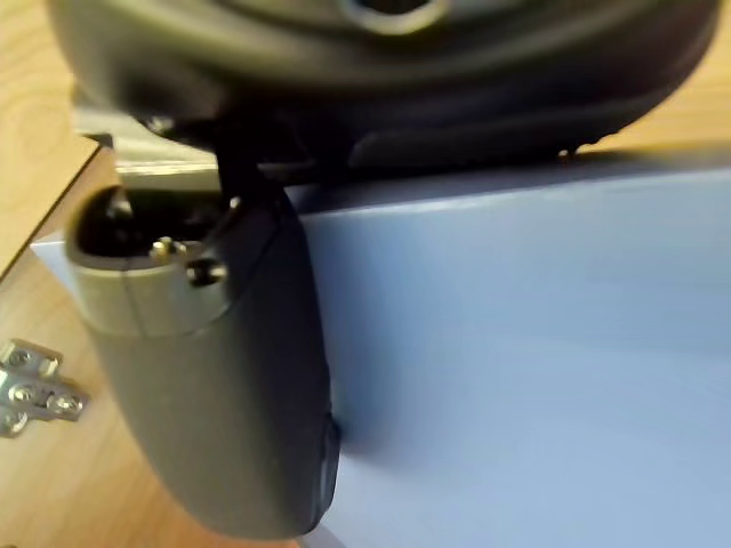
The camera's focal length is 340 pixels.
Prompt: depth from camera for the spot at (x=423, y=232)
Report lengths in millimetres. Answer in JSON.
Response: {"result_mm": 63}

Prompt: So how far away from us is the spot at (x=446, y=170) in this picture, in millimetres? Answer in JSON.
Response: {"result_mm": 66}

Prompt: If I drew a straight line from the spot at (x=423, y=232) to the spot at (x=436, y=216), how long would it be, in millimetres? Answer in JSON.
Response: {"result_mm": 4}

